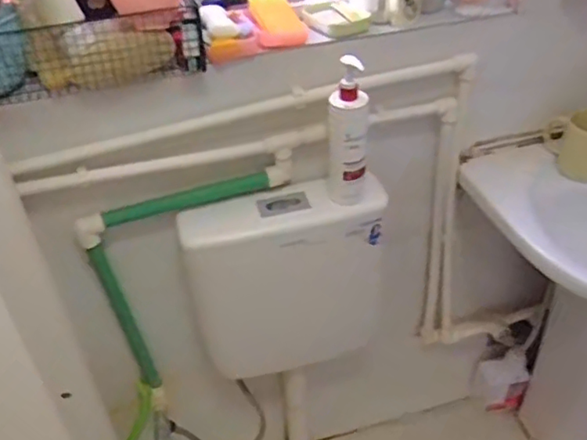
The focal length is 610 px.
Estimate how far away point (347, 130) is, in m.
0.885
